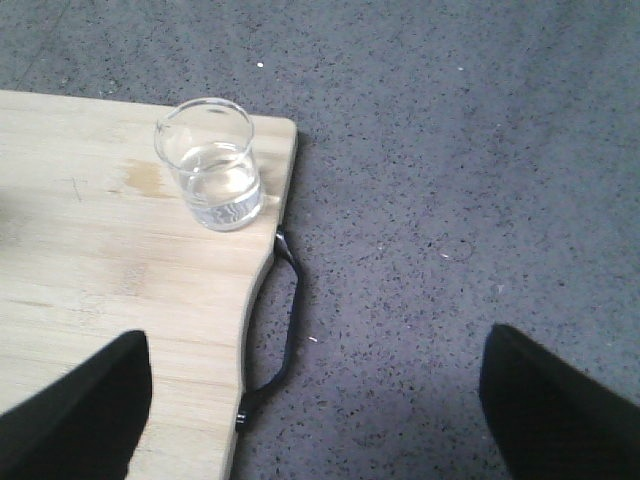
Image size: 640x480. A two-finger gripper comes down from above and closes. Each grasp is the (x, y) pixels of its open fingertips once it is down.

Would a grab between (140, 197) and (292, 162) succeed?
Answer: Yes

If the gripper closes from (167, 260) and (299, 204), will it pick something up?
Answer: No

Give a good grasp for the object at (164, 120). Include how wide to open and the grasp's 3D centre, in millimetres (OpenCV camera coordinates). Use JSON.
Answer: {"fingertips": [[149, 188], [278, 151]], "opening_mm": 71, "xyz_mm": [-58, -32, 266]}

